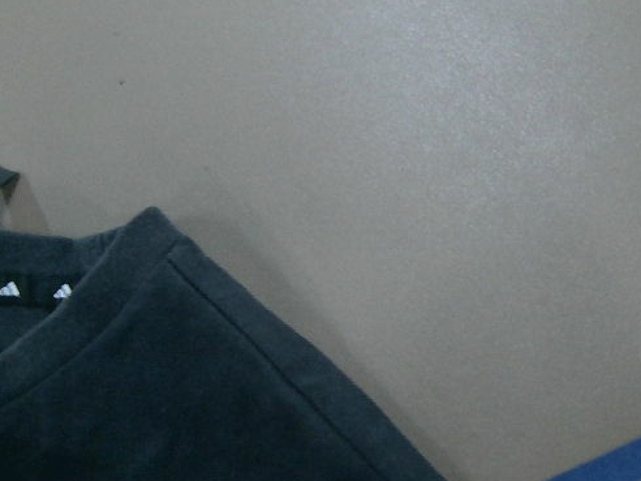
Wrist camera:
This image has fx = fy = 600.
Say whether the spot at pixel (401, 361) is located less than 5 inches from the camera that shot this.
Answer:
No
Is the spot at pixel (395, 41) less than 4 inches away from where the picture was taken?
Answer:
No
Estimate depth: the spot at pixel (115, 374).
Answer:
Roughly 7.3 inches
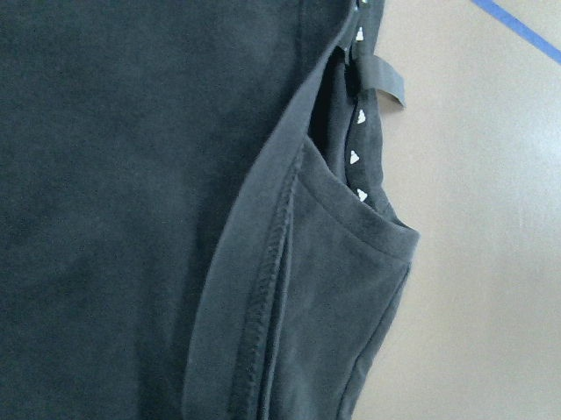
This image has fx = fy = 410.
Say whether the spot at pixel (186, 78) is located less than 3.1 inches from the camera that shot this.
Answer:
No
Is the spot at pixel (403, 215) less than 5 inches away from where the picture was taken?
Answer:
No
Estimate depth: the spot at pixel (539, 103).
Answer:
Roughly 12.0 inches
